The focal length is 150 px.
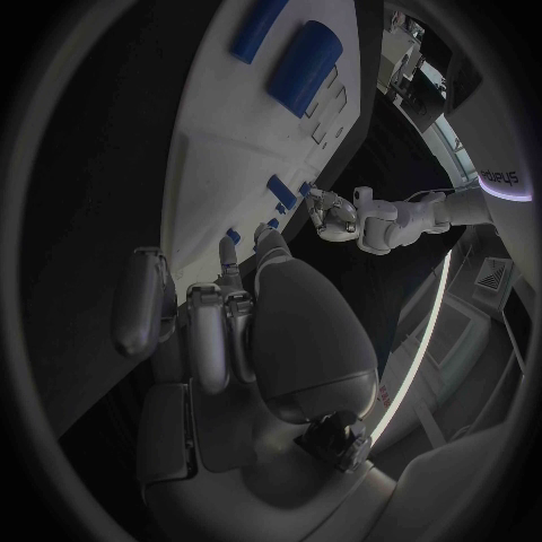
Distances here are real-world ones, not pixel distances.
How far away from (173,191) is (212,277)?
0.598ft

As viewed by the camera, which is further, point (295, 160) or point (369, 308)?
point (369, 308)

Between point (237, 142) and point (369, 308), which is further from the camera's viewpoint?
point (369, 308)

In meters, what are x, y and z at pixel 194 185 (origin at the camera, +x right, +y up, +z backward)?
(-0.049, 0.046, -0.090)

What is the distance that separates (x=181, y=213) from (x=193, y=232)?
0.085ft

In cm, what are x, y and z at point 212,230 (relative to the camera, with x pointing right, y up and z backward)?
(-5.5, 3.2, -14.6)

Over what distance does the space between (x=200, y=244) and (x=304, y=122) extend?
0.160 meters

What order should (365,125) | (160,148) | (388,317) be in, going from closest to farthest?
(160,148) → (365,125) → (388,317)

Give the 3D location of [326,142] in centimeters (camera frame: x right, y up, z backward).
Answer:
(10.9, 18.8, -23.0)

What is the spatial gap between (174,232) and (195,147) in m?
0.054

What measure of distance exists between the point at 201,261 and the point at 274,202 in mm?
136

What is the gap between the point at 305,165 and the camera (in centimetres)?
24.5

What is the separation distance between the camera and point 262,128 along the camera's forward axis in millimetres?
116

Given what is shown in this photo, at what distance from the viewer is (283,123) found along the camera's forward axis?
0.131m

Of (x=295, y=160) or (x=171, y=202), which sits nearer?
(x=171, y=202)

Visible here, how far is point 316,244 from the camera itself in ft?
2.684

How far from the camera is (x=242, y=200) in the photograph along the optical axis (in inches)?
5.98

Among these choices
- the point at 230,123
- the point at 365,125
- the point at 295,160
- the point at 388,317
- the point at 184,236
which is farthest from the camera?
the point at 388,317

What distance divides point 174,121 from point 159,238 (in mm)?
81

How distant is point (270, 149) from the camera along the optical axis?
148 mm

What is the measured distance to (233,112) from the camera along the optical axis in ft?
0.275

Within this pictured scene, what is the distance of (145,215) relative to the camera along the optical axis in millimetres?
87

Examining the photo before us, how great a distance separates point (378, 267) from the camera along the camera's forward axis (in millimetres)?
771
